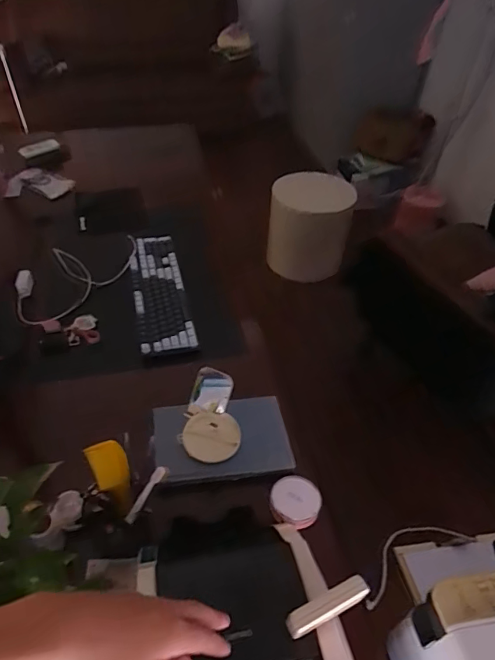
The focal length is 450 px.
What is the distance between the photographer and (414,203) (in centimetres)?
252.9

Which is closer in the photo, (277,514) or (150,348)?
(277,514)

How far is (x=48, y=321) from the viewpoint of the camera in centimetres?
98.5

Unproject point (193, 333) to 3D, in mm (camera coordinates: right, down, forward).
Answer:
(-116, 10, 964)

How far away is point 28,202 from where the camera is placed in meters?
1.35

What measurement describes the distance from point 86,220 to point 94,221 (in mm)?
21

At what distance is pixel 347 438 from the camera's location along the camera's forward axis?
61.06 inches

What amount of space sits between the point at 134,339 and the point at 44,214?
1.953 ft

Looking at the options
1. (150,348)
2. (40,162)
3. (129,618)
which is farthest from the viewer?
(40,162)

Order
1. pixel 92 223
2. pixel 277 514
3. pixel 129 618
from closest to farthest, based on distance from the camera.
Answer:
pixel 129 618, pixel 277 514, pixel 92 223

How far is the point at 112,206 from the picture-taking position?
1.27 m

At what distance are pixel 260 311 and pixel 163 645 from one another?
1518 mm

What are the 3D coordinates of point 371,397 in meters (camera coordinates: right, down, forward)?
(0.406, 0.224, 1.505)

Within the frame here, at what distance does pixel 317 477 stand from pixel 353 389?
0.35 m

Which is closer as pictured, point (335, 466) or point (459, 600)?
point (459, 600)

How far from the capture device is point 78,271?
1.13m

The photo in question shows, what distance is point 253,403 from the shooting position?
0.82 m

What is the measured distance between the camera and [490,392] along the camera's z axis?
129.0 centimetres

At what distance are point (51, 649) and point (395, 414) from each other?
1.31m

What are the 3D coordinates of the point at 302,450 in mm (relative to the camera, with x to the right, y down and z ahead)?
(192, 425, 1585)

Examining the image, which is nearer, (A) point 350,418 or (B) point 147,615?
(B) point 147,615

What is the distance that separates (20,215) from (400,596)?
134.5cm

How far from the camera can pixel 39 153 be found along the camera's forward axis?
1494 mm
